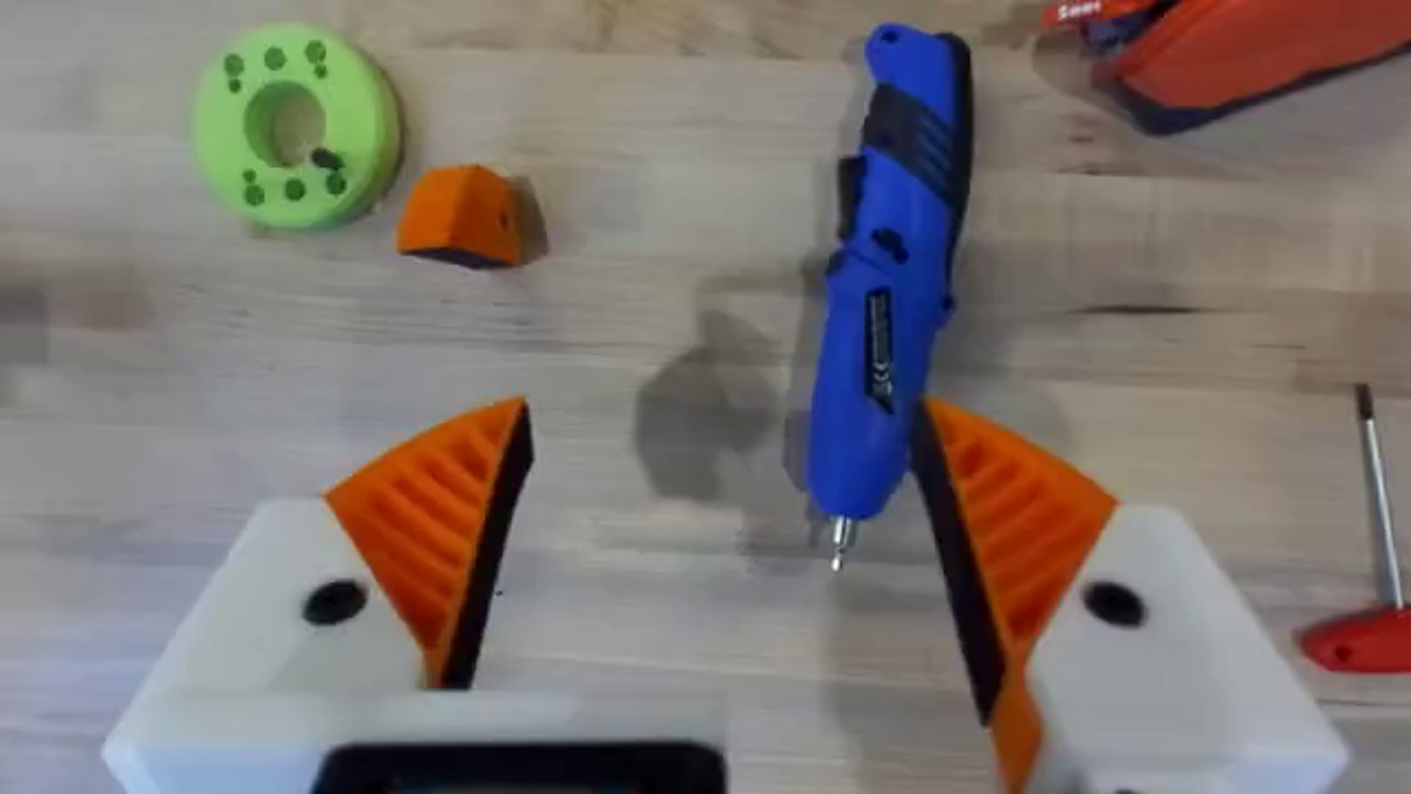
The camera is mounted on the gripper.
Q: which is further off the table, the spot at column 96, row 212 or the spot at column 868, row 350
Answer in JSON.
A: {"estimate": "spot at column 868, row 350"}
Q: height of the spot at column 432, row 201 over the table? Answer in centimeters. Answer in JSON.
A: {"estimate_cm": 7.3}
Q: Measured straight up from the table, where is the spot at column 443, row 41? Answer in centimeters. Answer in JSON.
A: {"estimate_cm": 0.0}
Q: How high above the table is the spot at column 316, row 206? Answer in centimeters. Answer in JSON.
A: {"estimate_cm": 2.1}
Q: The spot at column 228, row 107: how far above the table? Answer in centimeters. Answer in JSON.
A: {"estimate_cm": 2.0}
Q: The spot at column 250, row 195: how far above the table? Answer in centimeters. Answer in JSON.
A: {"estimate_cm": 1.7}
